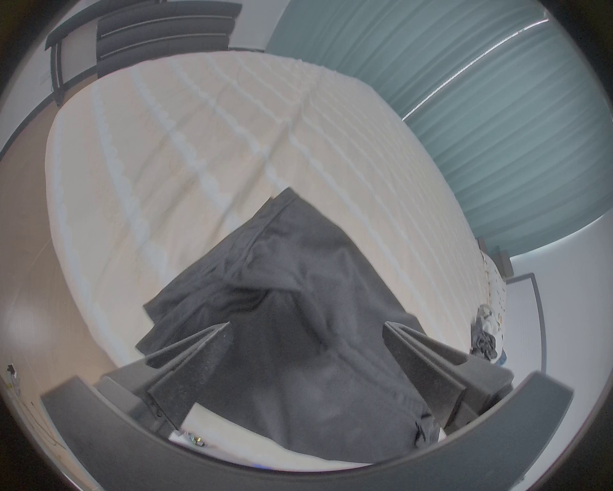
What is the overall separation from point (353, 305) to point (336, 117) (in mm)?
399

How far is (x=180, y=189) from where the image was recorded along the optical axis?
12.9 cm

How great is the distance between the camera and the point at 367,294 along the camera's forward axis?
189 millimetres

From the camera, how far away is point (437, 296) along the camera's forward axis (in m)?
0.308

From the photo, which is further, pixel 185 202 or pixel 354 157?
pixel 354 157

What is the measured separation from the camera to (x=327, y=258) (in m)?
0.177

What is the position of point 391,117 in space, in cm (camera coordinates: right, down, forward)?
(45.4, -66.6, 66.7)

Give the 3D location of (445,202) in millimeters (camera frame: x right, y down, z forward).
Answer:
(669, -205, 624)

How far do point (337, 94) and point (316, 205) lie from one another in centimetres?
48.6

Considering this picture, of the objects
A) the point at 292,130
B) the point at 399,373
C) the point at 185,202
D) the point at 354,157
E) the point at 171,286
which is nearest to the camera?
the point at 171,286

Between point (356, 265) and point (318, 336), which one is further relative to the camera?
point (356, 265)

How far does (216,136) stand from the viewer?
16.4cm

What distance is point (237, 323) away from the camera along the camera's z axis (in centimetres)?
11.3

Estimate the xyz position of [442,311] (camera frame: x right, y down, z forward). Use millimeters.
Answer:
(324, 156, 305)

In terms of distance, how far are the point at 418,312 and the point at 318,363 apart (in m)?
0.226

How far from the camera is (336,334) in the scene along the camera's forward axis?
149 millimetres

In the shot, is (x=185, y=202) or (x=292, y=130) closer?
(x=185, y=202)

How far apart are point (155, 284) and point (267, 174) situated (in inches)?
6.23

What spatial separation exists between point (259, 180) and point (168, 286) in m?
0.138

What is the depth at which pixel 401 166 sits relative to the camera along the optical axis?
42.2 cm

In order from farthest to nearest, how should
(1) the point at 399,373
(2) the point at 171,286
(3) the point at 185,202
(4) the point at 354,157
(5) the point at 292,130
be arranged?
(4) the point at 354,157
(5) the point at 292,130
(1) the point at 399,373
(3) the point at 185,202
(2) the point at 171,286

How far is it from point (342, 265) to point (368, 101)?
811 millimetres

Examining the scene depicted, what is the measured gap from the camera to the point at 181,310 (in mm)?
95
